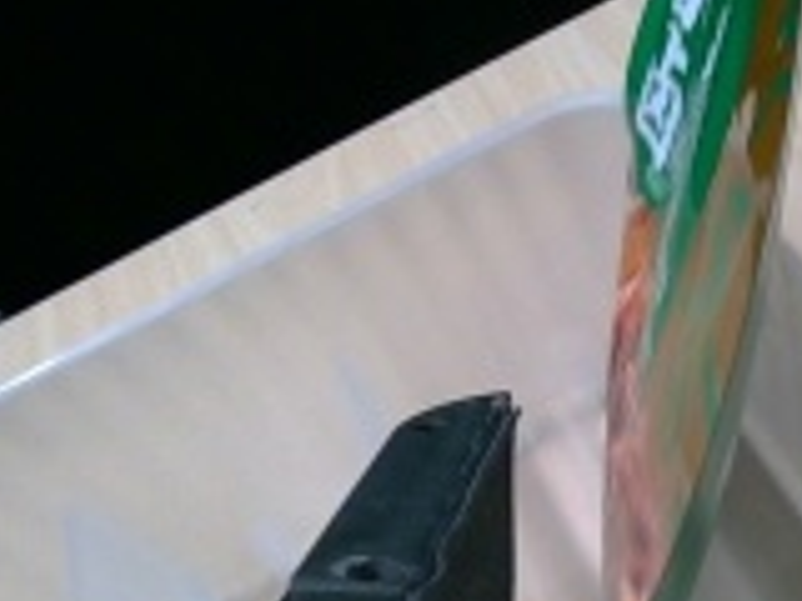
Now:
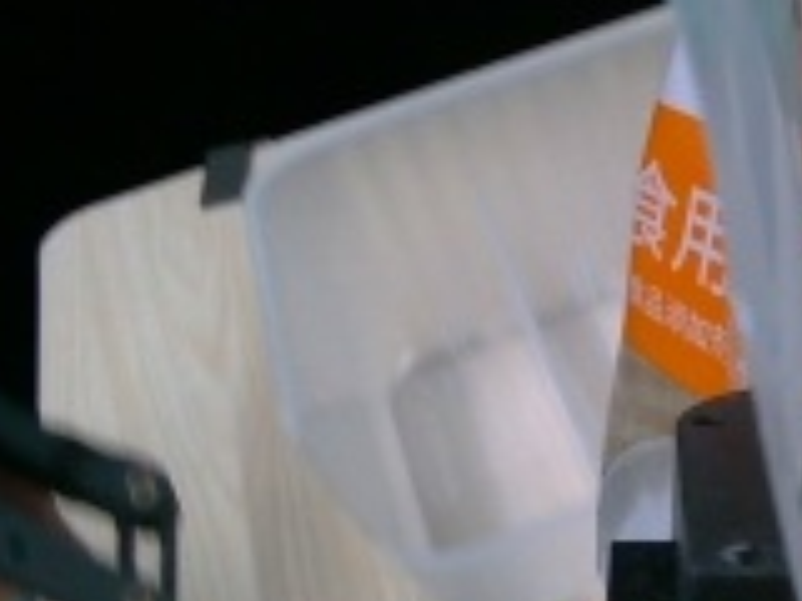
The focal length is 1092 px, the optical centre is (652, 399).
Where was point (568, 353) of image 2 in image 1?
out of view
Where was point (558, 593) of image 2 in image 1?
out of view
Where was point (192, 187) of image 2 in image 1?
out of view
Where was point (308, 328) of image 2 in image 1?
out of view
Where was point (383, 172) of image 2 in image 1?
out of view
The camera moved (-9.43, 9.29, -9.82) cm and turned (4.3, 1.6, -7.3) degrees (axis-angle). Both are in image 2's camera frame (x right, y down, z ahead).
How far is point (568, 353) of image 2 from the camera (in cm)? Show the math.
Same point in image 1: out of view, so can't triangulate
Depth by eye ≈ 38.6 cm
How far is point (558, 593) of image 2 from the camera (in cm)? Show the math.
Same point in image 1: out of view, so can't triangulate
Depth by eye ≈ 30.6 cm
